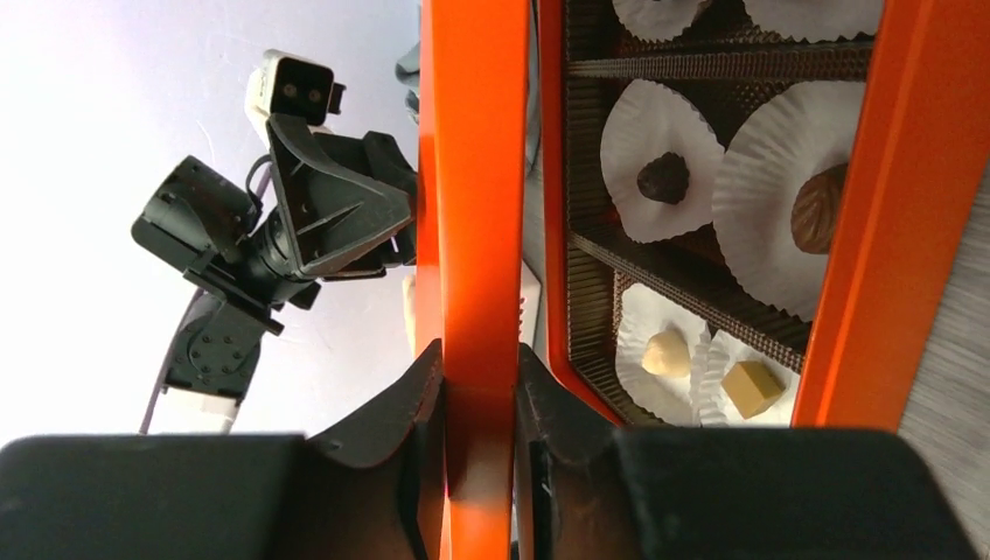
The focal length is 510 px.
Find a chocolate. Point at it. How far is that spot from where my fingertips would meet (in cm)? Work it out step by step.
Where the fingertips would meet: pixel (478, 347), depth ≈ 14.9 cm
Chocolate: pixel (661, 180), depth ≈ 28.2 cm
Forward = object depth − fingertip depth = 28.2 − 14.9 = 13.3 cm
Right of the fingertips ≈ 9.9 cm
Down from the fingertips ≈ -7.7 cm
Total distance = √(forward² + right² + down²) = √(13.3² + 9.9² + (-7.7)²) = 18.3 cm
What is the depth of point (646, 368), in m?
0.328
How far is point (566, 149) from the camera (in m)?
0.316
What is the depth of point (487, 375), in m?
0.108
